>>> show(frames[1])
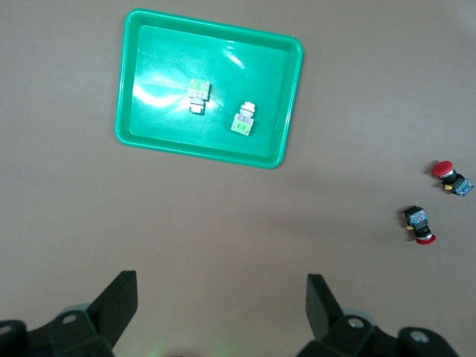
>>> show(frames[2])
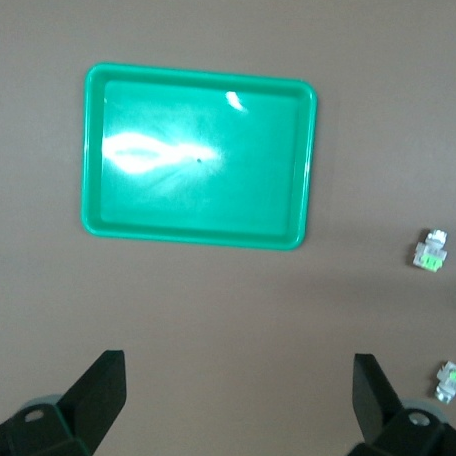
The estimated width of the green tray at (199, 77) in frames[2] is 33.8 centimetres.
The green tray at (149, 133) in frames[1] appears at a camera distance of 58.8 centimetres.
